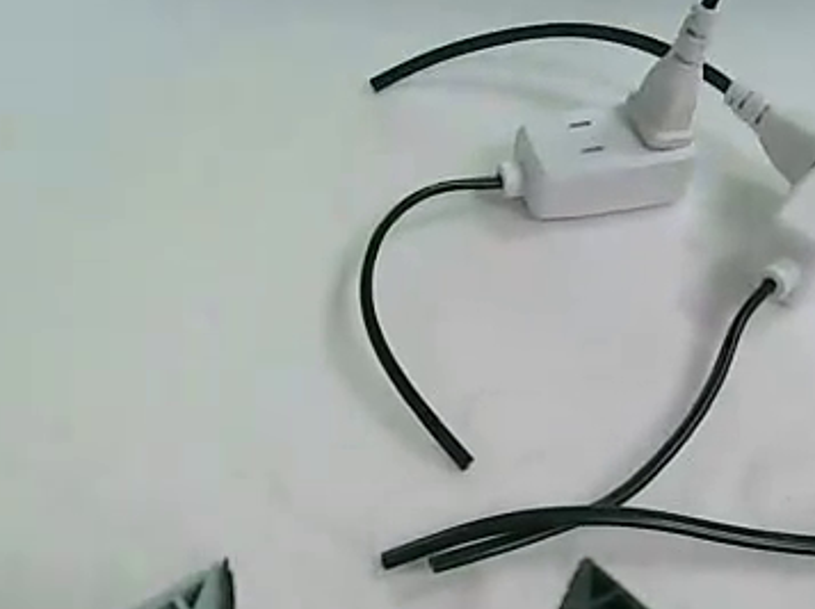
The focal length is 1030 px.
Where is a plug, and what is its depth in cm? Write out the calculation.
Position in the image: (583, 165)
Opposite edges: (501, 174), (693, 150)
Apparent size = √((693 - 501)² + (174 - 150)²) = 193 px
Actual size ≈ 5.5 cm
Distance from the camera = focal length × actual size / apparent size = 1030 × 5.5 / 193 = 29.4 cm
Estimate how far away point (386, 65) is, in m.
0.368
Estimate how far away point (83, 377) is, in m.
0.295
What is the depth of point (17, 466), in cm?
27.9
